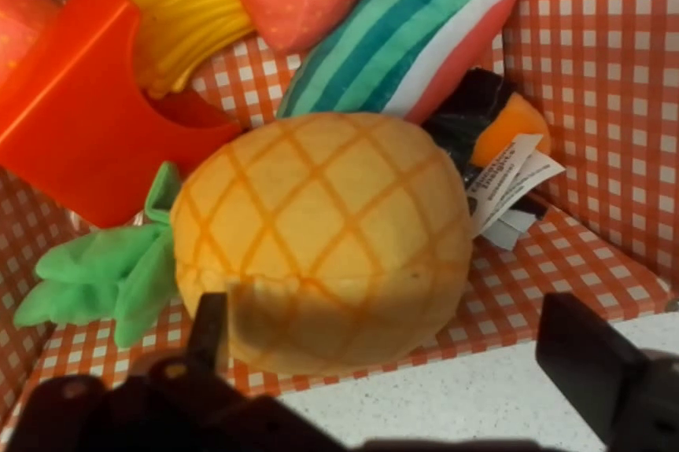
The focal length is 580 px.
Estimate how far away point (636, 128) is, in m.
0.19
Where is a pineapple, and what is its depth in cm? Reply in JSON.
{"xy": [319, 224], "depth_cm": 15.3}
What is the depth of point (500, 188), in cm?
19.7
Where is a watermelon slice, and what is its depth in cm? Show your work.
Pixel: (390, 43)
Edges: (359, 0), (455, 87)
Apparent span = √((455 − 359)² + (87 − 0)²) = 130 px
Actual span ≈ 4.4 cm
Depth = focal length × actual span / apparent span = 580 × 4.4 / 130 = 19.6 cm
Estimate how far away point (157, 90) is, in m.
0.22
